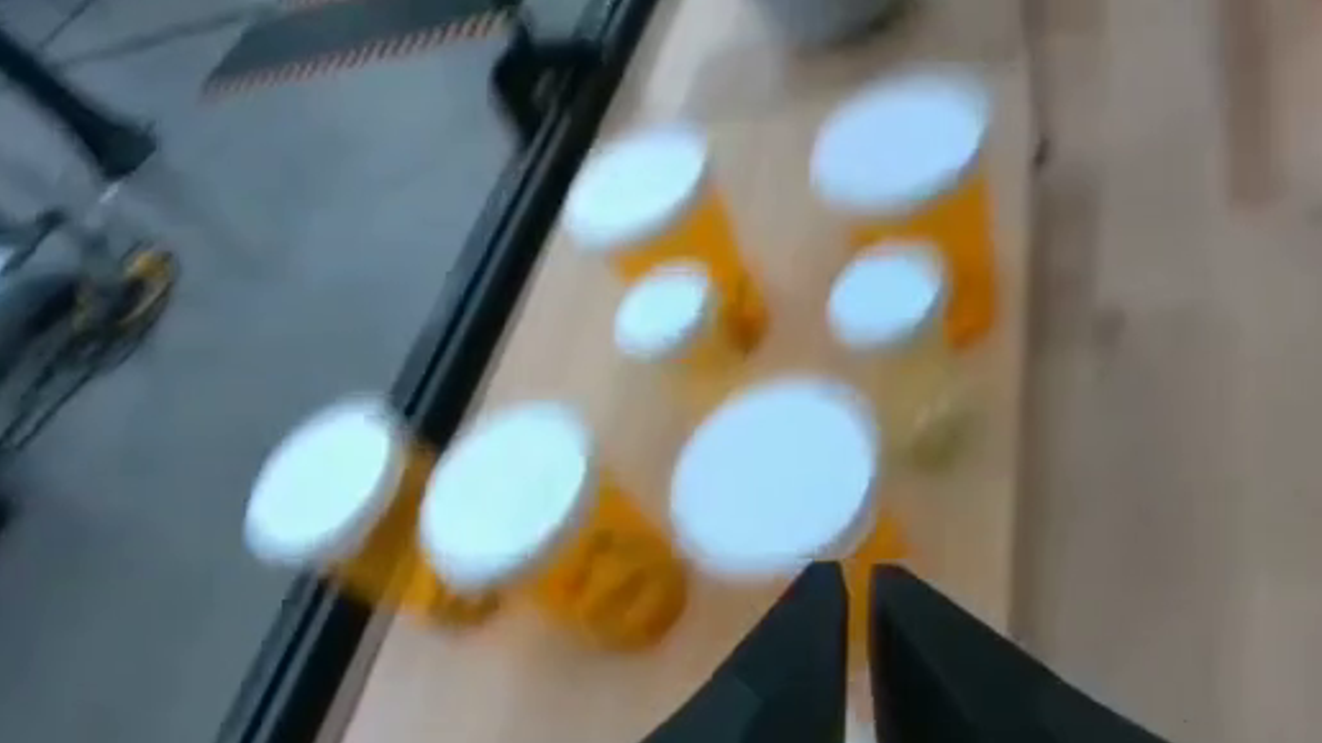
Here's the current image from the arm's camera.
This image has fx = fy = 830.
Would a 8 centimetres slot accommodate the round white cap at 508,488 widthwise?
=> Yes.
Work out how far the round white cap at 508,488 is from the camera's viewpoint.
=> Its depth is about 19.6 centimetres.
